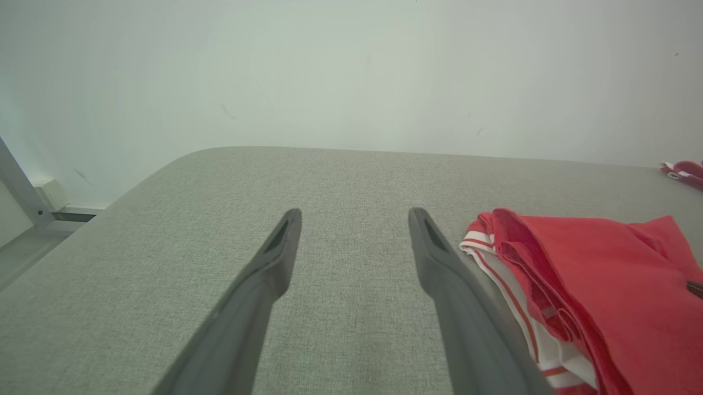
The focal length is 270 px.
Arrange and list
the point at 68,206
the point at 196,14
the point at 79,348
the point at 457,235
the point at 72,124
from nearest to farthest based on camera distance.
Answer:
the point at 79,348
the point at 457,235
the point at 196,14
the point at 72,124
the point at 68,206

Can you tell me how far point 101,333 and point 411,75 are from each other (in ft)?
2.020

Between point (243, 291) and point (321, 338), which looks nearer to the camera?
point (243, 291)

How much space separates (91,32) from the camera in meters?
0.522

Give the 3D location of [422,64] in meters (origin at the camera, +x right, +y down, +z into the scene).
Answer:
(0.144, -0.304, 0.548)

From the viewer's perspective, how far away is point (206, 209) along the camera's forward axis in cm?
30.7

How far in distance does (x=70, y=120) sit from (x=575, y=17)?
1.163 m

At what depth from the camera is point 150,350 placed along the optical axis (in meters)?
0.176

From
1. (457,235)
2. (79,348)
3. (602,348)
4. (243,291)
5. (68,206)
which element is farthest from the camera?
(68,206)

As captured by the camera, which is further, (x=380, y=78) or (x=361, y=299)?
(x=380, y=78)

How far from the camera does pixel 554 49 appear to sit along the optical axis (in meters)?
0.523

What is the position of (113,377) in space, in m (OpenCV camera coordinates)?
(-0.155, 0.108, 0.161)

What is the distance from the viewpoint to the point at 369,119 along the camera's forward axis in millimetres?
612

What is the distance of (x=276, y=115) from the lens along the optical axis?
2.002ft

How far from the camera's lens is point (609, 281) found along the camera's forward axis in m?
0.187

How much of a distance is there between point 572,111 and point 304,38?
0.612 meters

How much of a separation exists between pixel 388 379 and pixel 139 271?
0.753 ft

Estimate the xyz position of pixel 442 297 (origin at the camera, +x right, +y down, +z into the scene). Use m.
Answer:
(0.027, 0.026, 0.079)

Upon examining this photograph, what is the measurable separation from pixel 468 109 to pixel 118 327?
67.2 cm

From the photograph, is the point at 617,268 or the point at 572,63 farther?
the point at 572,63

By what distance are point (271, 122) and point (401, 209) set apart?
0.450 meters

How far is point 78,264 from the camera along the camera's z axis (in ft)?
0.789

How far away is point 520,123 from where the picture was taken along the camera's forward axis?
60.4cm
